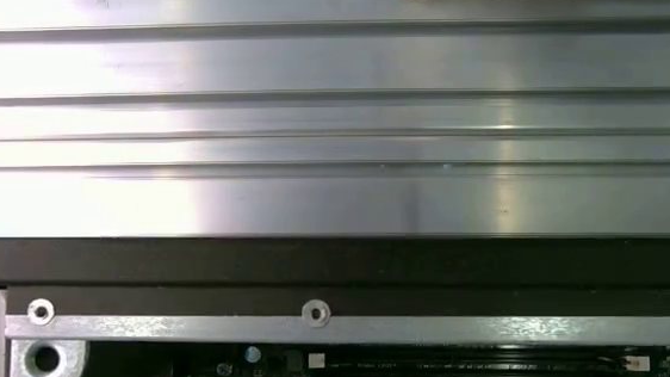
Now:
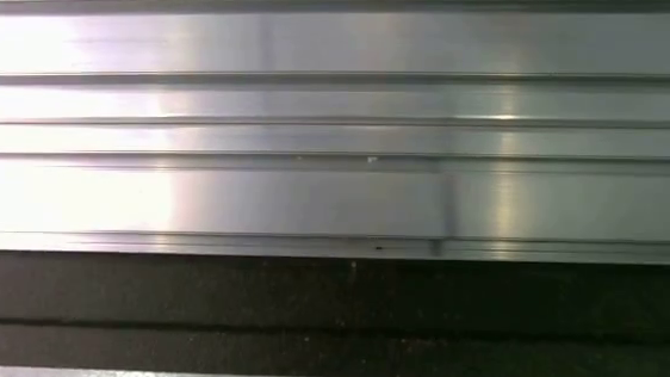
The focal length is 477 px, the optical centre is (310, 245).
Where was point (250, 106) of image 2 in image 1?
[339, 120]
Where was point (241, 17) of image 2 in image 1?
[329, 40]
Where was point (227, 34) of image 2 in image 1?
[316, 55]
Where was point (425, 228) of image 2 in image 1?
[495, 226]
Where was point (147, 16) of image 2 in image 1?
[243, 40]
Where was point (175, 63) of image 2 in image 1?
[270, 83]
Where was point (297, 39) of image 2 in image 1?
[379, 60]
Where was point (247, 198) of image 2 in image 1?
[335, 202]
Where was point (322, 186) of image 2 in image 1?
[403, 191]
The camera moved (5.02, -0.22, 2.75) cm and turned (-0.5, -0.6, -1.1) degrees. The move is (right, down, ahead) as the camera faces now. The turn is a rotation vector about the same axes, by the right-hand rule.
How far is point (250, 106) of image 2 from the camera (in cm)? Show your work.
Same point in image 1: (339, 120)
Lens distortion: small
Corrected for the turn = (339, 120) rotated by (0.5, 0.6, 1.1) degrees = (347, 116)
Parallax in x = 347 - 250 = 97 px
Pixels from centre = 347 - 310 = 37 px
Depth = (focal length * move right - pixels from centre * move ahead) / parallax = (477 * 5.02 - 37 * 2.75) / 97 = (2394.54 - 101.75) / 97 = 2292.79 / 97 = 23.6 cm
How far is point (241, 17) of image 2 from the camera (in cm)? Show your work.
Same point in image 1: (329, 40)
Lens distortion: small
Corrected for the turn = (329, 40) rotated by (0.5, 0.6, 1.1) degrees = (338, 35)
Parallax in x = 338 - 241 = 97 px
Pixels from centre = 338 - 310 = 28 px
Depth = (focal length * move right - pixels from centre * move ahead) / parallax = (477 * 5.02 - 28 * 2.75) / 97 = (2394.54 - 77) / 97 = 2317.54 / 97 = 23.9 cm
